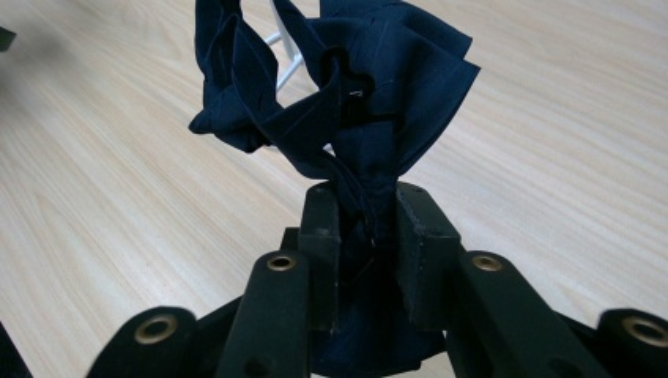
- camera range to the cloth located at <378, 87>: 0.09 m
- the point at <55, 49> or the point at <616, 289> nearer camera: the point at <616, 289>
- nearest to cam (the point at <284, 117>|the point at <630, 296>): the point at <284, 117>
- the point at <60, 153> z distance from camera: 0.30 m
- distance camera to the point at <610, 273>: 0.20 m
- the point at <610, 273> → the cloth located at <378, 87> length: 0.20 m
